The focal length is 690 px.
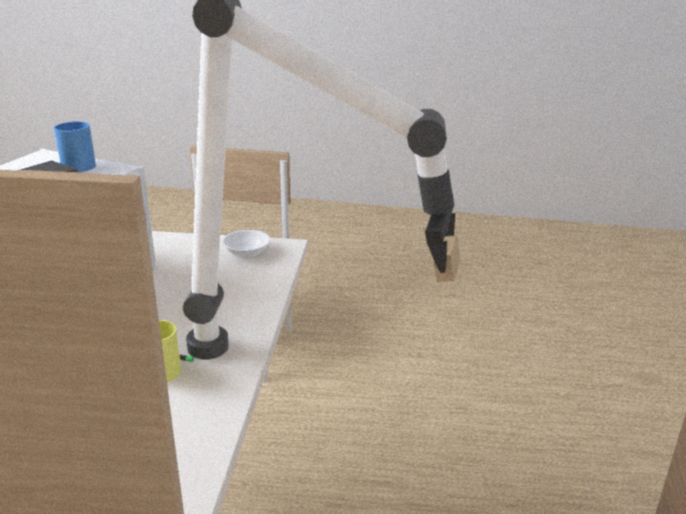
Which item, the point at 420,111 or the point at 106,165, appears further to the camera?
the point at 106,165

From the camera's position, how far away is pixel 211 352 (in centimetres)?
136.1

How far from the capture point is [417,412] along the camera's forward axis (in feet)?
8.75

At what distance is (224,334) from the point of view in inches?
54.63

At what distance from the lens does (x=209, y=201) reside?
1.23 m

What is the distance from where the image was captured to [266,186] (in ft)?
9.38

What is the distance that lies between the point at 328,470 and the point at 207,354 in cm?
118.7

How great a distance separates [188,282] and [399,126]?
75.1 cm

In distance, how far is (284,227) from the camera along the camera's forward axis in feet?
9.56

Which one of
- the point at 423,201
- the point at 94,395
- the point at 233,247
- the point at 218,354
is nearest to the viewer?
the point at 94,395

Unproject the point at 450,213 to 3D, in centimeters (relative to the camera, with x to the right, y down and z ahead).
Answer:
(19.3, -7.8, 123.6)

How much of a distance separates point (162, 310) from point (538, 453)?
156.4 cm

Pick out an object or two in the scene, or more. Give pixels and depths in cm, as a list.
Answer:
- mug (75, 145): 151.7 cm
- bowl (245, 243): 181.8 cm

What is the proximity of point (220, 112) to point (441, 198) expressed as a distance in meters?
0.40

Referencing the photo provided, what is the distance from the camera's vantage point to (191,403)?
4.106 feet

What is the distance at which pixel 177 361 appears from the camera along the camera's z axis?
1.31 meters

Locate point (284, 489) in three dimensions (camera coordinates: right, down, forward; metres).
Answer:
(-0.195, 0.779, 2.311)

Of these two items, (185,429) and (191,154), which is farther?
(191,154)
